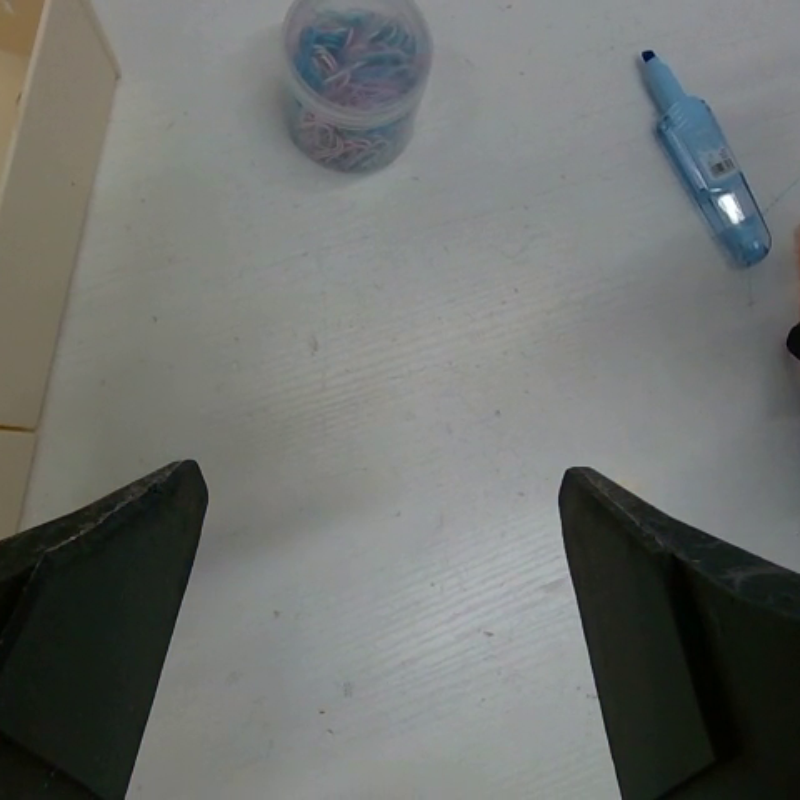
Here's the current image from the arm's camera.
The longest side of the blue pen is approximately 11.8 cm.
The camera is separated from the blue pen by 31.4 cm.
